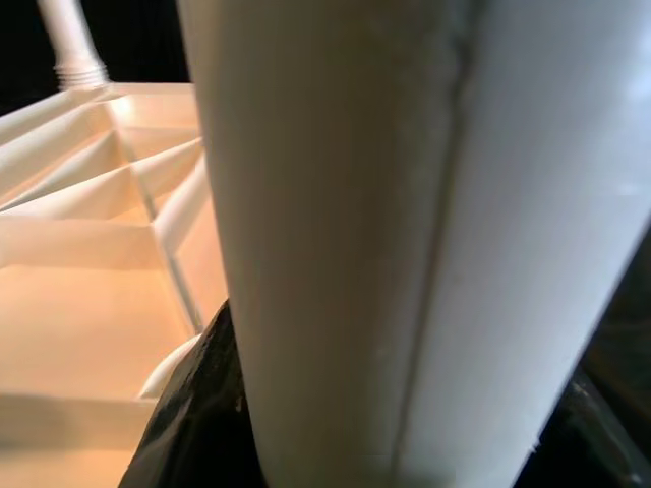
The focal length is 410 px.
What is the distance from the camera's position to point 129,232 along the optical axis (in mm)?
227

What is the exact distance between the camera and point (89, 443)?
14.5 centimetres

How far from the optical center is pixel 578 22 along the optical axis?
0.038 meters

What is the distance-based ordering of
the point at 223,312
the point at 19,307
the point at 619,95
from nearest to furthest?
1. the point at 619,95
2. the point at 223,312
3. the point at 19,307

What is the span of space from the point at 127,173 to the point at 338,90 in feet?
0.957

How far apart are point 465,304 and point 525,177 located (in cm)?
1.6

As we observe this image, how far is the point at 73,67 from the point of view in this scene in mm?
462

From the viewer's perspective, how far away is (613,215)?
2.00 inches

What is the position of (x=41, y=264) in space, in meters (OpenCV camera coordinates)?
(-0.157, 0.015, 0.223)

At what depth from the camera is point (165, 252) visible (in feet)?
0.739

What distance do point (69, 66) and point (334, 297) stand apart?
54.3cm

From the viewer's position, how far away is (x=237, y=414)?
0.060 m

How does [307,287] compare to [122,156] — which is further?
[122,156]

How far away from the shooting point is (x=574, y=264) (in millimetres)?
51

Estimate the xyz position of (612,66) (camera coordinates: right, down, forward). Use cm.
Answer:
(2.8, -1.7, 4.0)

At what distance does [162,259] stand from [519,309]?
0.204 metres

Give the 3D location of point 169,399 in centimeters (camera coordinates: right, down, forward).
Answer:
(-2.3, 2.4, 6.1)

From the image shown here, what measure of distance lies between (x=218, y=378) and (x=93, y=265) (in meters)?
0.196

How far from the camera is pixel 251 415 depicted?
62 mm

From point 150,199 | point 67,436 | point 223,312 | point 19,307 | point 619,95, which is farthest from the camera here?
point 150,199

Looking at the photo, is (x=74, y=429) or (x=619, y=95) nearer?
(x=619, y=95)

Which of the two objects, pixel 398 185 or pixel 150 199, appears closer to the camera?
pixel 398 185

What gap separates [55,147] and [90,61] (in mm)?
184
